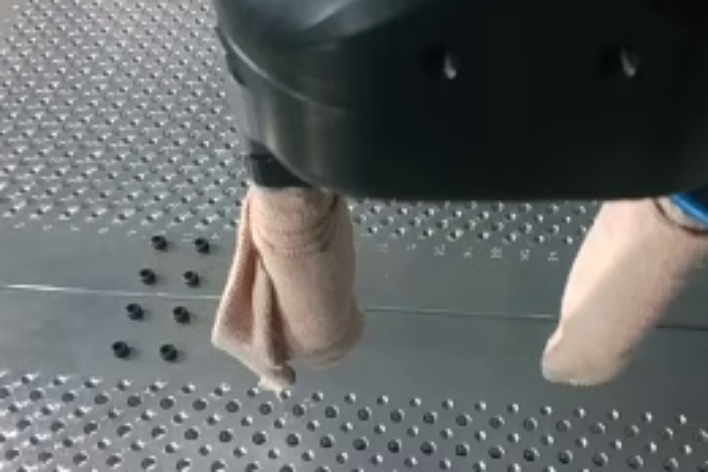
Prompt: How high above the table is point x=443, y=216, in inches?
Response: 0.0 inches.

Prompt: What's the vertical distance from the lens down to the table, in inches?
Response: 17.3 inches.

